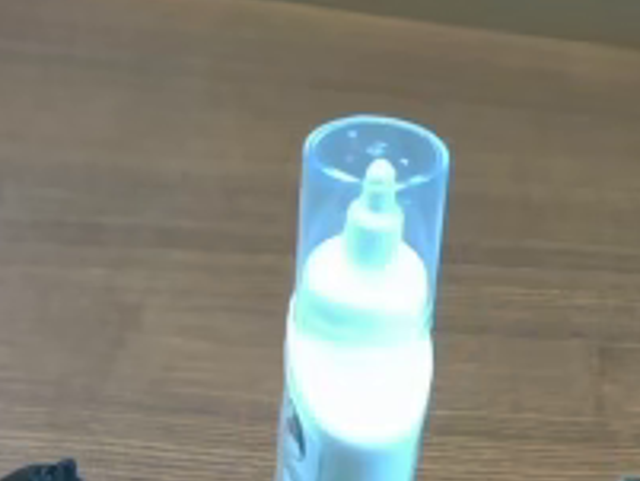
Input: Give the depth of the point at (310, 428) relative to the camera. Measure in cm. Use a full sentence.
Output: The point at (310, 428) sits 22.1 centimetres from the camera.
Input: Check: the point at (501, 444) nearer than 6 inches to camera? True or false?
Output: false
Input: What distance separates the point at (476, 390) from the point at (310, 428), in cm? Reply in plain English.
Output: Straight-line distance, the point at (476, 390) to the point at (310, 428): 15.0 centimetres.
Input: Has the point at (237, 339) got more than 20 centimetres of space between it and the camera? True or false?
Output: true
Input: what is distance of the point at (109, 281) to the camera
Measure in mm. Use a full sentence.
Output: The point at (109, 281) sits 400 millimetres from the camera.
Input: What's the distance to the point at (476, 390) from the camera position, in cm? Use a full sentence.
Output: In this image, the depth of the point at (476, 390) is roughly 36.0 centimetres.
